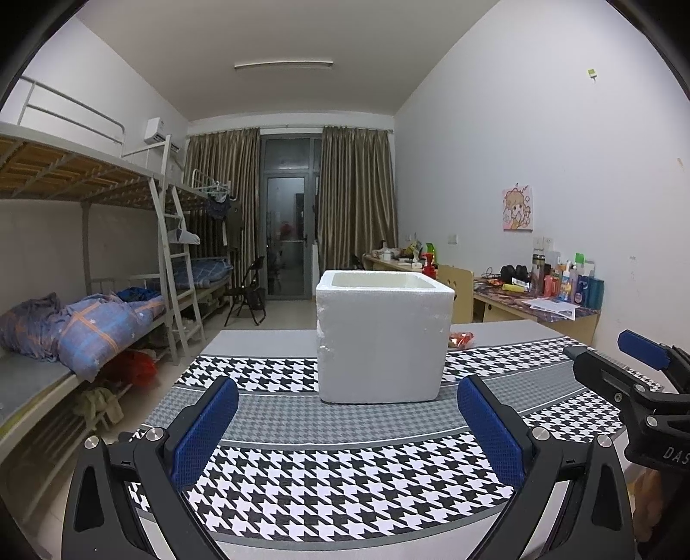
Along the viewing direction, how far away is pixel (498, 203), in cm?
160.0cm
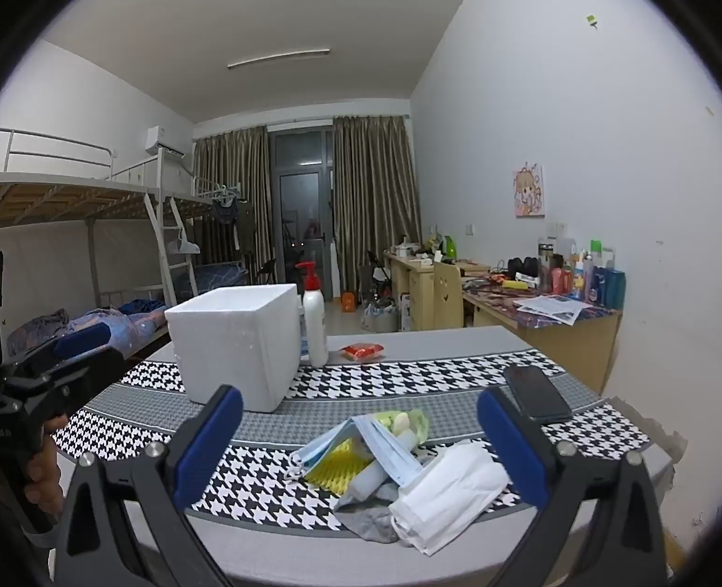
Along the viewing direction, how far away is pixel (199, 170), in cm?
350.1cm
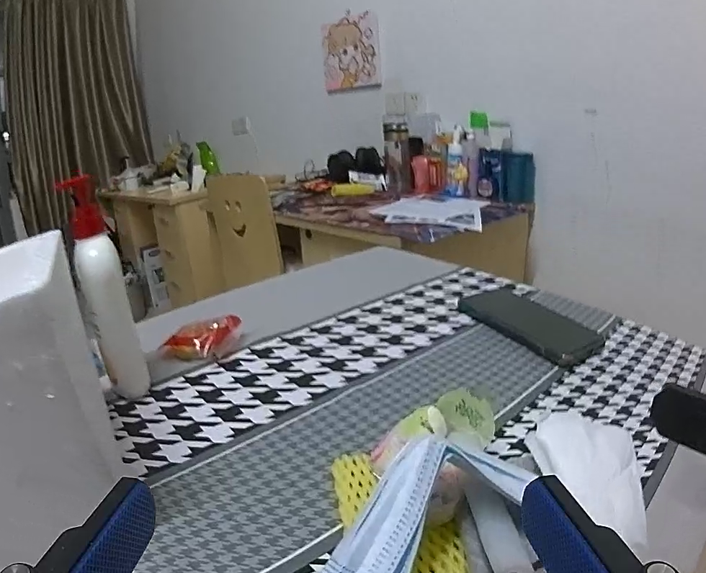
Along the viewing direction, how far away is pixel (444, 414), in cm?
25.6cm
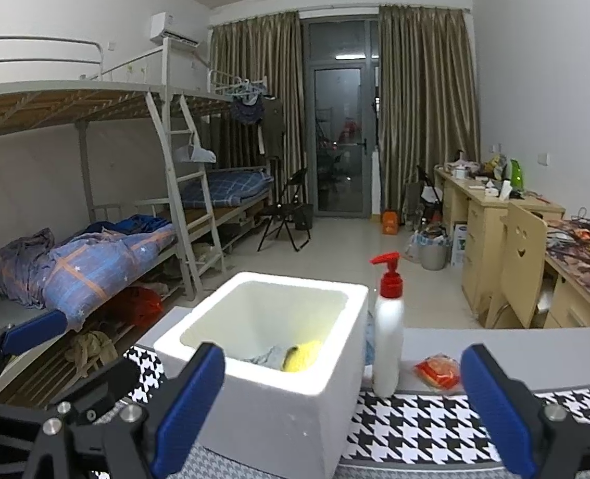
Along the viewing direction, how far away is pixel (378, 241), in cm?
307.3cm
